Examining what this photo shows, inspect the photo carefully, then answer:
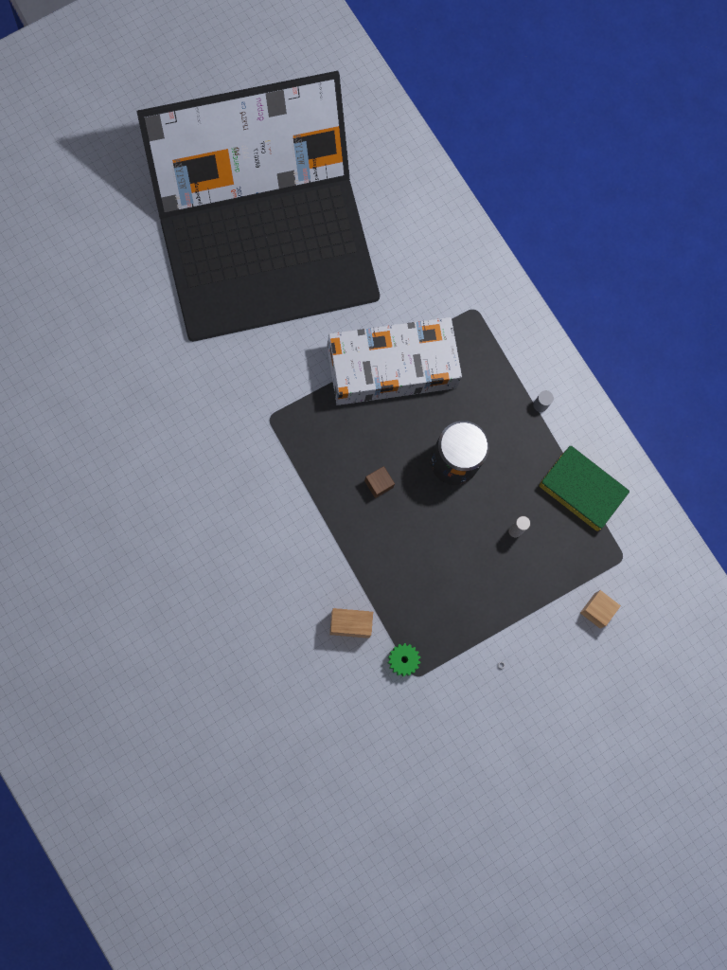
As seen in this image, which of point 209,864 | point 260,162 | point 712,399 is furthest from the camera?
point 712,399

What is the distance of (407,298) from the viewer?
2.23 m

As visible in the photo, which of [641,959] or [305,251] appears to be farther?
[305,251]

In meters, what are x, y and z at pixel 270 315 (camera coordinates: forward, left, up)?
(2.195, 0.141, 0.256)

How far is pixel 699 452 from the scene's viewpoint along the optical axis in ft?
10.03

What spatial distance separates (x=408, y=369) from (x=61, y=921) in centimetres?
136.1

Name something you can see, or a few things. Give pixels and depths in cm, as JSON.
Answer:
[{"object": "block", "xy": [600, 609], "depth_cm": 211.5}, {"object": "sponge", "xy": [584, 488], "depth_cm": 215.6}]

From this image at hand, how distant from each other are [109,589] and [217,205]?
610mm

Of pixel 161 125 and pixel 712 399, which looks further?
pixel 712 399

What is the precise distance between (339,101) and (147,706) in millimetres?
930

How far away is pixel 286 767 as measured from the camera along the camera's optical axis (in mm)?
2076

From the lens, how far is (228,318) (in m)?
2.19

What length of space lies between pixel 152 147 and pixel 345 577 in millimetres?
692

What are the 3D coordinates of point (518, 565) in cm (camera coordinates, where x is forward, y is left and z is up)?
(215.7, -23.1, -11.9)

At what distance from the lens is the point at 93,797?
6.724 feet

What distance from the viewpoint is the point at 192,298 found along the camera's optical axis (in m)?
2.19

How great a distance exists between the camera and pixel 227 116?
2121mm

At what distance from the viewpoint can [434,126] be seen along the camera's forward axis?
3161 mm
